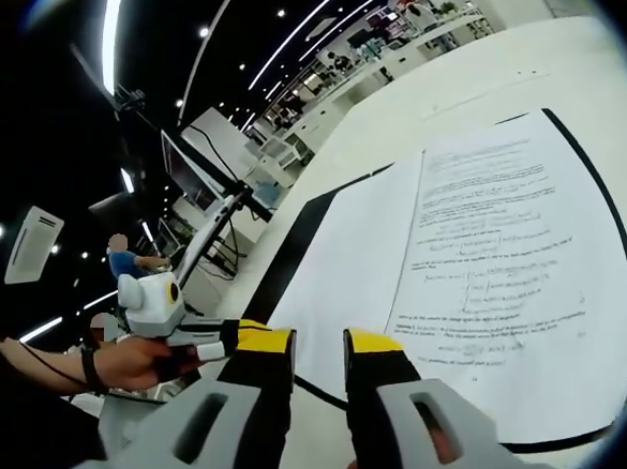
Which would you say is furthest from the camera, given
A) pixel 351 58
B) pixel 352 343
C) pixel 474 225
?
pixel 351 58

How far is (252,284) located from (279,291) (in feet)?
0.40

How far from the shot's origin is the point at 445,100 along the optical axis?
0.33m

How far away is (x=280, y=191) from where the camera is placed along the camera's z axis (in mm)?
3966

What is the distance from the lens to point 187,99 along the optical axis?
120.17 inches

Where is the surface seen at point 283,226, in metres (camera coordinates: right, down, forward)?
(-0.068, -0.018, 0.513)

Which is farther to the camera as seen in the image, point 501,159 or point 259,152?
point 259,152

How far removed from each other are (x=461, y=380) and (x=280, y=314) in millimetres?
234

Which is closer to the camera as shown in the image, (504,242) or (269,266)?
(504,242)

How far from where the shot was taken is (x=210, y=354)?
206 mm

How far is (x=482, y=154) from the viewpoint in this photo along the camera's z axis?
0.18 meters

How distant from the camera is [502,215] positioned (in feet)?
0.43

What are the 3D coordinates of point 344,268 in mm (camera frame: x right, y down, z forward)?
(34, 37, 248)

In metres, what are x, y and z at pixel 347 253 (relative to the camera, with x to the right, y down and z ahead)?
(0.040, 0.022, 0.262)

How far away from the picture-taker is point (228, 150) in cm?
414.3

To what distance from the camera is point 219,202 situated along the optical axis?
514 mm

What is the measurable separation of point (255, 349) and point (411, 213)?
197 mm

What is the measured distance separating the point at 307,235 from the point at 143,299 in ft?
0.91

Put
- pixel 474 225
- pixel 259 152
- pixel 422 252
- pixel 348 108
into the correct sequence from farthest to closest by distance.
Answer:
pixel 259 152, pixel 348 108, pixel 422 252, pixel 474 225

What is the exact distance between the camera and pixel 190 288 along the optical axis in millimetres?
1593

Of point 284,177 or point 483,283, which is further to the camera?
point 284,177

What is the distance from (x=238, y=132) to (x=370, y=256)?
16.016 feet

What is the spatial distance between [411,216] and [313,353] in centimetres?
16.5
